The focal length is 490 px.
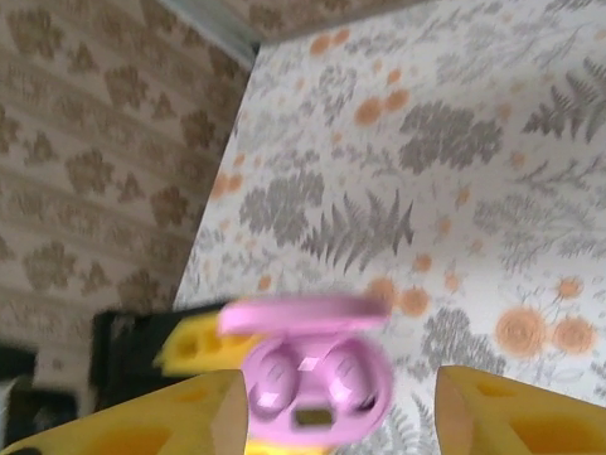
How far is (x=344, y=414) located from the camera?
17.8 cm

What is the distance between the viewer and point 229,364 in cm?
20.0

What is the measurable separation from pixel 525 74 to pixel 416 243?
0.676 ft

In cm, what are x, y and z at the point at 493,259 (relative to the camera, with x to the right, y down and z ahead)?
(17.4, 2.9, 44.2)

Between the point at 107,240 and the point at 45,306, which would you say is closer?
the point at 45,306

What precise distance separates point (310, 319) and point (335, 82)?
56.8cm

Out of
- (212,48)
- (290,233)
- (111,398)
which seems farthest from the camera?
(212,48)

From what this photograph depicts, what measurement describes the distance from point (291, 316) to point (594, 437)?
10.3 centimetres

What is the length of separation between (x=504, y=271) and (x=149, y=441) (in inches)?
16.11

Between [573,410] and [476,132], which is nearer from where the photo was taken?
[573,410]

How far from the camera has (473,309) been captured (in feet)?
1.44

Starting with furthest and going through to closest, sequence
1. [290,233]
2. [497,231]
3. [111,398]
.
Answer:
1. [290,233]
2. [497,231]
3. [111,398]

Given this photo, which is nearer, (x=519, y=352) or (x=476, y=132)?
(x=519, y=352)

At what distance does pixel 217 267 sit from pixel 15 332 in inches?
10.62

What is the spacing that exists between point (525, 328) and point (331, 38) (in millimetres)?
502

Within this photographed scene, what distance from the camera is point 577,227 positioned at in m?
0.40

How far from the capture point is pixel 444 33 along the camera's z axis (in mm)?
572

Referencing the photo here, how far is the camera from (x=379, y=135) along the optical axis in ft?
1.92

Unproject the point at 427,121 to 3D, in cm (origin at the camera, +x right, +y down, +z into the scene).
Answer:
(14.1, -12.0, 54.3)

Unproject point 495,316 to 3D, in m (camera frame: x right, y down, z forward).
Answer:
(0.169, 0.078, 0.423)

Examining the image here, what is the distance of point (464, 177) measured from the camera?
49.0 cm

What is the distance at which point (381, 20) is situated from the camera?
0.66 metres

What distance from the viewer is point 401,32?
622 mm
